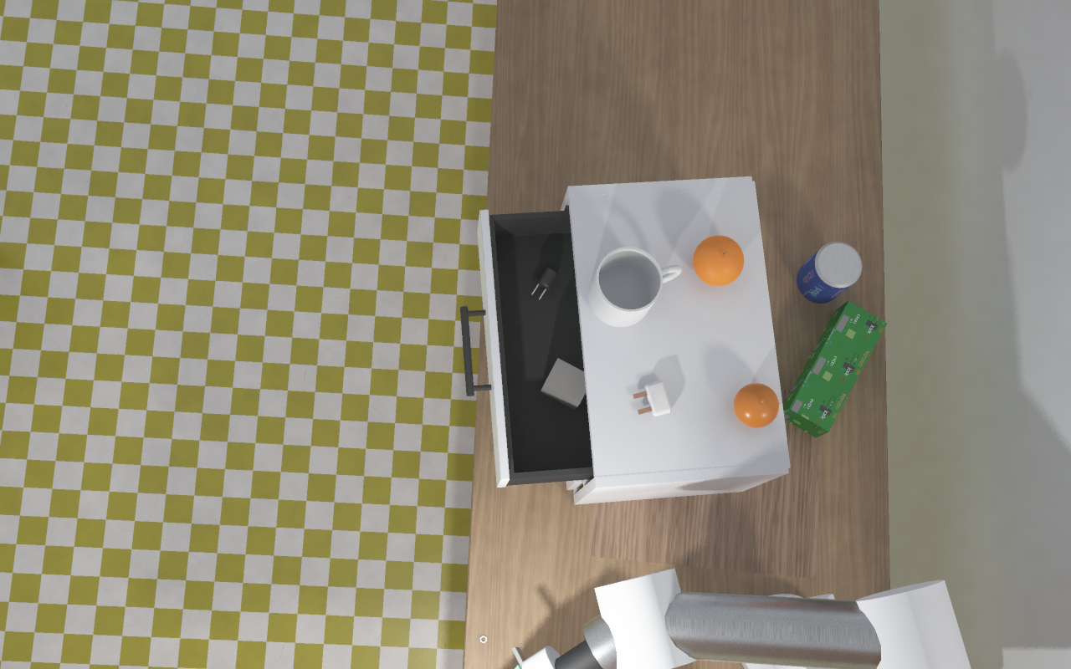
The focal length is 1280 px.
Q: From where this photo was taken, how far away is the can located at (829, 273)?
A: 1.96 metres
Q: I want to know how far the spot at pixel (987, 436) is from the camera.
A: 2.01 metres
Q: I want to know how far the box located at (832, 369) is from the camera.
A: 1.97 metres
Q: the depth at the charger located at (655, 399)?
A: 1.73 metres
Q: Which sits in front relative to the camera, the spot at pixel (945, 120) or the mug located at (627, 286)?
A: the mug located at (627, 286)
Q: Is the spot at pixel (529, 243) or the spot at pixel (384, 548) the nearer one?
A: the spot at pixel (529, 243)
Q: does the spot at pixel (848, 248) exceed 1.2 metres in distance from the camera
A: yes
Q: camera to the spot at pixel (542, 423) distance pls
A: 1.84 metres
